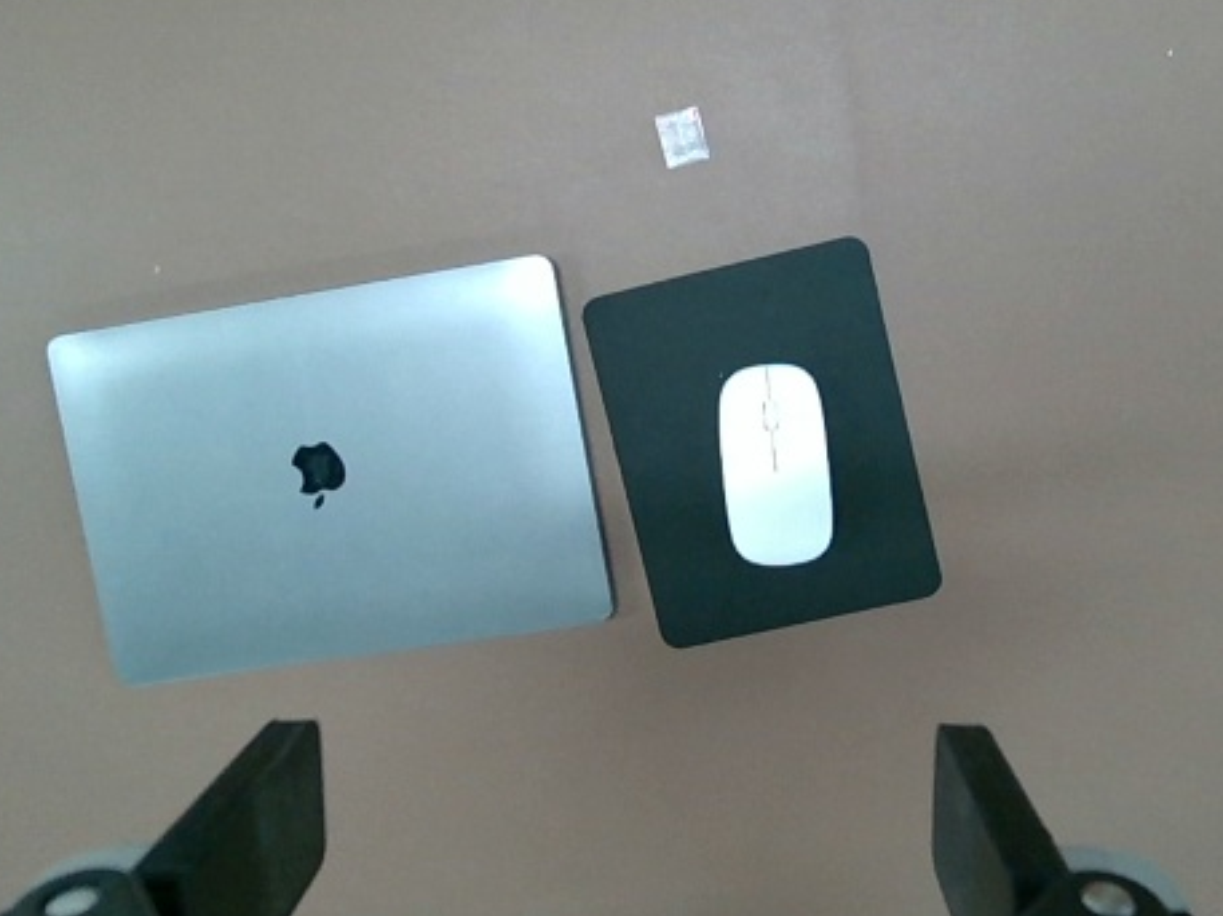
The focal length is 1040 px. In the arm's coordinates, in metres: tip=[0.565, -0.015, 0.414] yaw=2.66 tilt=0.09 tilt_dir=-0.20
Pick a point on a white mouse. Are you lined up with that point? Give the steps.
White mouse: at (774, 451)
Going straight down, the gripper lands at: (741, 385)
Gap right in the picture ≈ 0.019 m
Gap up in the picture ≈ -0.035 m
Picture right, in the arm's axes = (cos(yaw), sin(yaw)) = (cos(2.66), sin(2.66)) = (-0.886, 0.463)
Picture up, in the arm's axes = (-sin(yaw), cos(yaw)) = (-0.463, -0.886)
Move = gap right × picture right + gap up × picture up = 0.019 × (-0.886, 0.463) + (-0.035) × (-0.463, -0.886) = (-0.001, 0.040) m
New position = tip + move = (0.565, -0.015) + (-0.001, 0.040) = (0.564, 0.025) m
Distance to move = √((-0.001)² + 0.040²) = 0.040 m
Lined up (within 0.02 m)? 0.040 ≥ 0.02, so no
